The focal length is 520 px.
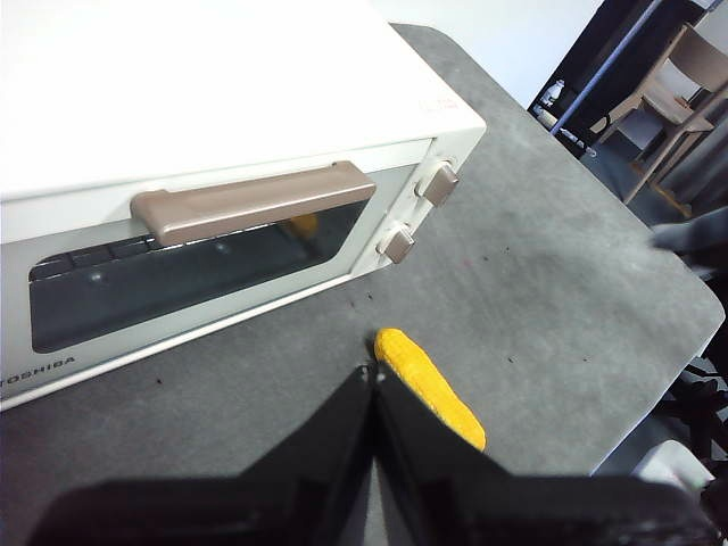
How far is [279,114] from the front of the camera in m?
0.296

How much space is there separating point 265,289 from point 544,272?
42.1 centimetres

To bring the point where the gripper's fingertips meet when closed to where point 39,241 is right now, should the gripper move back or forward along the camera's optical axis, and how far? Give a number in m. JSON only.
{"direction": "forward", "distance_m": 0.101}

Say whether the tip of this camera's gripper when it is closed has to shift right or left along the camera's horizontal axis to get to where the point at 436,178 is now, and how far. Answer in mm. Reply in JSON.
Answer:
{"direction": "right", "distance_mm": 50}

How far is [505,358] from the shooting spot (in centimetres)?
54.9

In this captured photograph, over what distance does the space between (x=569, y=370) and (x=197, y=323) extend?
16.12 inches

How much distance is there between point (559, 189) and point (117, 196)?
0.768 m

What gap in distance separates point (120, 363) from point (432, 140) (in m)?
0.265

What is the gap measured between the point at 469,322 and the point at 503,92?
0.645 m

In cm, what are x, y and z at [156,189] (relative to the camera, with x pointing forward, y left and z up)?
(23.8, 9.9, 3.9)

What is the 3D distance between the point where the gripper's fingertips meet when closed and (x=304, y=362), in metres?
0.328

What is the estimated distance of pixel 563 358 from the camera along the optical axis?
23.14 inches

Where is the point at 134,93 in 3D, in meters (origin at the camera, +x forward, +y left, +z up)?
(0.255, 0.117, 0.088)

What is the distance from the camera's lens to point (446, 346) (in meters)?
0.524

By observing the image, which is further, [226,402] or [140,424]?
[226,402]

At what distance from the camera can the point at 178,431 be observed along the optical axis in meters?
0.365

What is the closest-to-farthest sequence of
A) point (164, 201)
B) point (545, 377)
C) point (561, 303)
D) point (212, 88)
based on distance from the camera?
point (164, 201) < point (212, 88) < point (545, 377) < point (561, 303)

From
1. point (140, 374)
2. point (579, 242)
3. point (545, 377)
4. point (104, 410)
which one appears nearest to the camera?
point (104, 410)

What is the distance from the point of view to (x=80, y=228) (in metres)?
0.229

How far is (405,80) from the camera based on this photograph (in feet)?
1.280

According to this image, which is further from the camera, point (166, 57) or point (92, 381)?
point (92, 381)

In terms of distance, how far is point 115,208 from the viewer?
0.766ft

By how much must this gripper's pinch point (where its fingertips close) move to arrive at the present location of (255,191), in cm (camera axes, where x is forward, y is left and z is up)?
(13.8, 6.0, 7.1)

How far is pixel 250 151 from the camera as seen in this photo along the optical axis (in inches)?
10.43

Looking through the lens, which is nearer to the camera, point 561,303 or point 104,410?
point 104,410

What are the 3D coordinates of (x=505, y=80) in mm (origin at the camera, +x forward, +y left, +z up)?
(1455, -373, 543)

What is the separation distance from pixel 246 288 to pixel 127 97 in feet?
0.533
